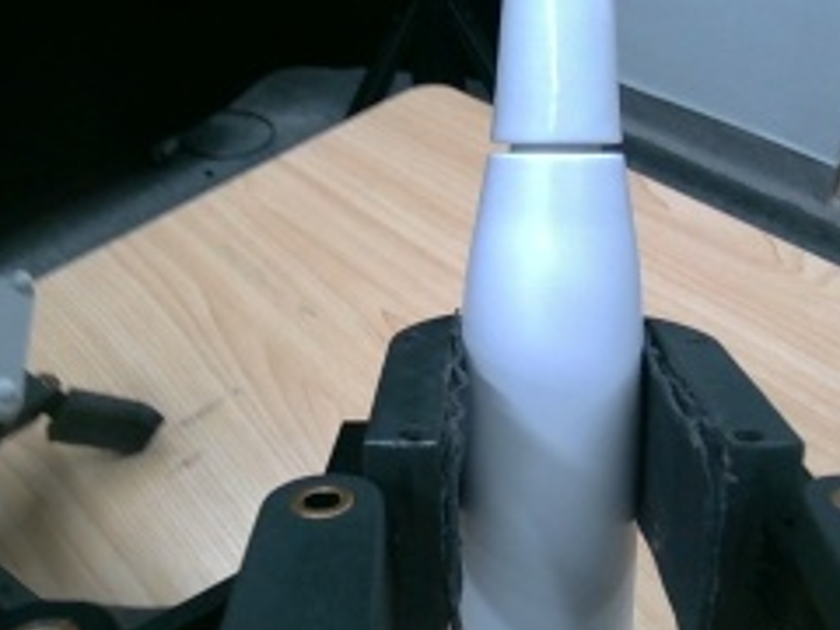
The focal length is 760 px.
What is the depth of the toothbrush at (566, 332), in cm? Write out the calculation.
True size ≈ 2.2 cm
Opposite edges: (463, 331), (641, 334)
Size in pixels = sqrt((641 - 463)^2 + (334 - 331)^2) = 178 px
Distance = focal length * true size / size in pixels = 760 * 2.2 / 178 = 9.4 cm
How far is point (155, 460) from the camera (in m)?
0.319
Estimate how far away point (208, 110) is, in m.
1.488
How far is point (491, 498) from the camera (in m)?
0.096
